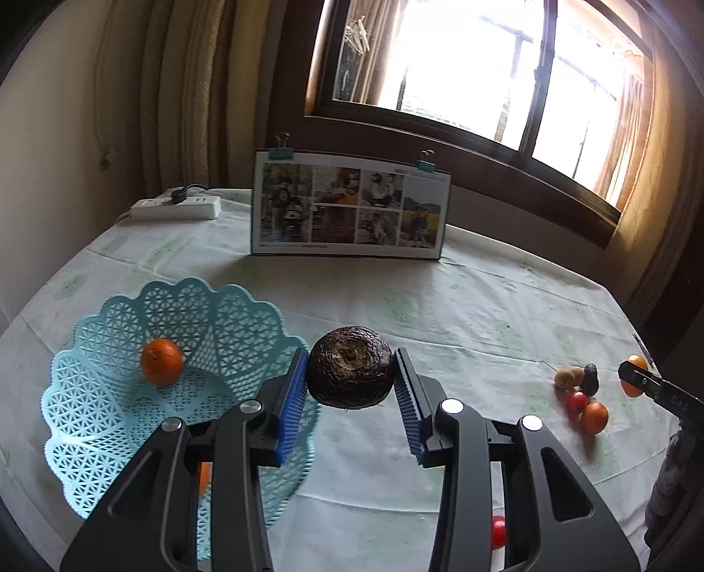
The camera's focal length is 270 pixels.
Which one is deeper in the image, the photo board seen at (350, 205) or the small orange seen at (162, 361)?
The photo board.
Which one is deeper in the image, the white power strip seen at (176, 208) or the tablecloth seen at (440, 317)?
The white power strip.
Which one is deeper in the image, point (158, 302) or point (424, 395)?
Point (158, 302).
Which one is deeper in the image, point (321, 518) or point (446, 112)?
Point (446, 112).
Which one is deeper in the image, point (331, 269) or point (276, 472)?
Point (331, 269).
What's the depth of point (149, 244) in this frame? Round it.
Roughly 33 cm.
